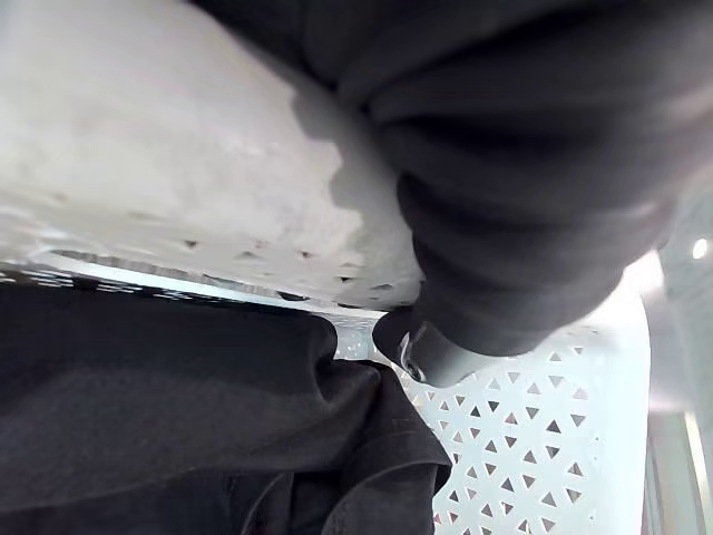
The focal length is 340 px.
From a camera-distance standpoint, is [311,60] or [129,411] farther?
[129,411]

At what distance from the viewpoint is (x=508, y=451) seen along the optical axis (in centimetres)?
15.6

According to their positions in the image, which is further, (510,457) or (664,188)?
(510,457)

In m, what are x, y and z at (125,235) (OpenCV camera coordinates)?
(-0.044, -0.008, 0.061)

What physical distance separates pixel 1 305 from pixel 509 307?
0.113 metres

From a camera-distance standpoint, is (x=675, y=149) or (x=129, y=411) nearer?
(x=675, y=149)

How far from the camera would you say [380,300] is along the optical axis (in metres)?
0.102

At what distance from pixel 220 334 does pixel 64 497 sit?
0.153 feet

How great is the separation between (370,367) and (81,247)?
0.308 feet

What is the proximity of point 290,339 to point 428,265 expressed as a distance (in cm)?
5.9

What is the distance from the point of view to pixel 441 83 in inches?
1.79

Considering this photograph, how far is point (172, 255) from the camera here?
7.1cm

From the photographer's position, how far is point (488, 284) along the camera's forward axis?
0.065 metres

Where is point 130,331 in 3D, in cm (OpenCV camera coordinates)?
(-6.1, 1.4, 8.7)

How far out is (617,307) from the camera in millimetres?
122

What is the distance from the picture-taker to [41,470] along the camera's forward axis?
71 millimetres

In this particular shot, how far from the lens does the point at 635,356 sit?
0.126 meters

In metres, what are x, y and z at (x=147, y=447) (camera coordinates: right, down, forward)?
(-0.053, 0.041, 0.082)

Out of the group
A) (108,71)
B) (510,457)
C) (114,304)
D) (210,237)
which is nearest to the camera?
(108,71)

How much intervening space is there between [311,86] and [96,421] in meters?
0.087

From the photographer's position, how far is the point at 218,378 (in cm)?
9.3

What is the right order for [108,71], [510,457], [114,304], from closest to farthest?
[108,71] < [114,304] < [510,457]

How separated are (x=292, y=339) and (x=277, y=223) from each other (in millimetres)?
58
